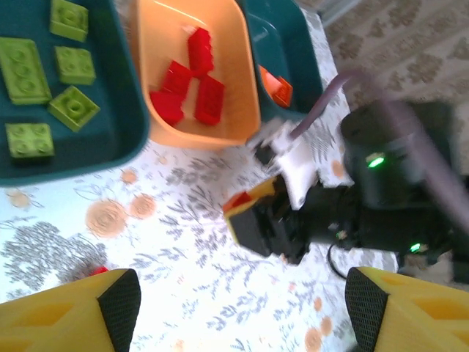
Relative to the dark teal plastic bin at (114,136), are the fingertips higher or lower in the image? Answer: The fingertips are lower in the image.
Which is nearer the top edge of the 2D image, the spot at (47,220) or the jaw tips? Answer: The spot at (47,220) is closer to the top edge than the jaw tips.
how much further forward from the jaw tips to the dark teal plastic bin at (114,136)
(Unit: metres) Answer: It's 0.239 m.
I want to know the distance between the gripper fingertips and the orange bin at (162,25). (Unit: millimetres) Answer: roughly 414 mm
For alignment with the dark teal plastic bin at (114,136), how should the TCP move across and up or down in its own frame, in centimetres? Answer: To line the gripper up with the dark teal plastic bin at (114,136) in its own frame, it should move 14.1 cm to the left and 2.7 cm down.
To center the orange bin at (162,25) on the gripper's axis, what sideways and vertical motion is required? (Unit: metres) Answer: The in-plane displacement from the gripper axis to the orange bin at (162,25) amounts to 0.110 m to the left and 0.089 m up.
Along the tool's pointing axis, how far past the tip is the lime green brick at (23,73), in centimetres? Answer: About 22.0 cm, forward only.
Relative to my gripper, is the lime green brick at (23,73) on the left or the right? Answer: Left!
